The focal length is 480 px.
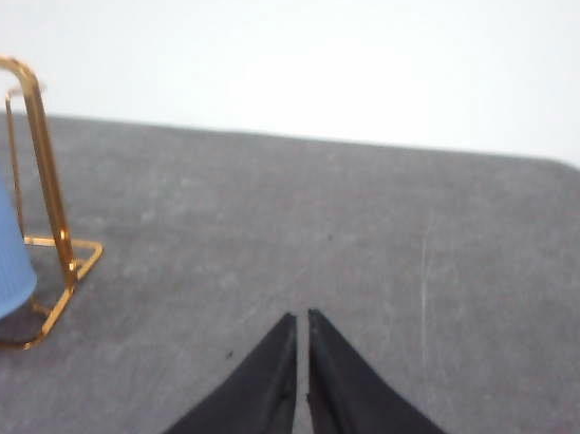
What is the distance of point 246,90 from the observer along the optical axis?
701 mm

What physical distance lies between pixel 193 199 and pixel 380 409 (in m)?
0.470

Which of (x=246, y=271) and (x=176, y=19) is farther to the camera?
(x=176, y=19)

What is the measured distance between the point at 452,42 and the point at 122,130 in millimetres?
480

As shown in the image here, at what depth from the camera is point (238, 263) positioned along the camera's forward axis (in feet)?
1.403

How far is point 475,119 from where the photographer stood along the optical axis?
0.696 meters

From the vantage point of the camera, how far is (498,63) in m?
0.658

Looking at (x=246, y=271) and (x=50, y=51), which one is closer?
(x=246, y=271)

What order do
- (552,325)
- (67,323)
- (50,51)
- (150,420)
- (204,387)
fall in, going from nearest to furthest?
1. (150,420)
2. (204,387)
3. (67,323)
4. (552,325)
5. (50,51)

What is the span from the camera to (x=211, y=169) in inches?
23.72

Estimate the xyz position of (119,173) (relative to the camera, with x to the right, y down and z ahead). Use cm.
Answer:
(-20.1, -5.1, 57.2)

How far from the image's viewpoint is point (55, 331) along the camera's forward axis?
13.46 inches

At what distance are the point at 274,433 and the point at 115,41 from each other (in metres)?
0.701

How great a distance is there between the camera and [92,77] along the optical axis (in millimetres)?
709

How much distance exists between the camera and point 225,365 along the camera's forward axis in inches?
12.75

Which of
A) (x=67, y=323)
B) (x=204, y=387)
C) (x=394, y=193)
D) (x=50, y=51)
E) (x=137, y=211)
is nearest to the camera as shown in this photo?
(x=204, y=387)

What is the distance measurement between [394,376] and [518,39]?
52.8 centimetres

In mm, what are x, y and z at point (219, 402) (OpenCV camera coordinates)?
(-12, 33, 85)

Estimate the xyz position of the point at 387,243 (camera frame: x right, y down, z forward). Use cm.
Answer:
(9.8, 2.7, 47.7)

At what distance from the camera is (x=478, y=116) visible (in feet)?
2.277

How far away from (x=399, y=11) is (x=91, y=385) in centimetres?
57.4

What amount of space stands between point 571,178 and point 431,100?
222mm

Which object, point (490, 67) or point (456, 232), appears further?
point (490, 67)
